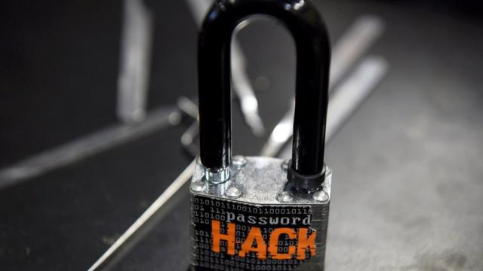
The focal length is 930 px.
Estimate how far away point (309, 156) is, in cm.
23.4
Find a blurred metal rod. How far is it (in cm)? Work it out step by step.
Position in the image: (338, 71)
Edges: (263, 155), (377, 18)
Size in the image = sqrt((377 - 263)^2 + (155 - 18)^2) = 178 px
Actual size: about 6.5 cm
Distance from the camera = focal length * actual size / size in the image = 930 * 6.5 / 178 = 34.0 cm
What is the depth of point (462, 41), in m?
0.347
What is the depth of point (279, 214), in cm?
23.6
